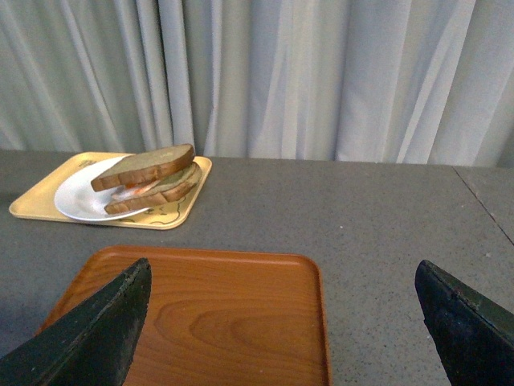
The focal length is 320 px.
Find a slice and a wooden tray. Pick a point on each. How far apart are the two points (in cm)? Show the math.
Slice: pixel (177, 184), depth ≈ 47.0 cm
Wooden tray: pixel (236, 318), depth ≈ 35.9 cm
Gap across the image ≈ 18.0 cm
Depth gap = 47.0 − 35.9 = 11.1 cm
Straight-line distance = √(gap across the image² + depth gap²) = √(18.0² + 11.1²) = 21.1 cm
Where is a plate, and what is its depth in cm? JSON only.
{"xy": [75, 199], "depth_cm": 54.0}
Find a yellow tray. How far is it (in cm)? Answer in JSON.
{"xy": [34, 205], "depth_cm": 55.5}
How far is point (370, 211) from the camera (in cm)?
52.4
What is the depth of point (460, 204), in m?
0.539
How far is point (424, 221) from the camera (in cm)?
50.3
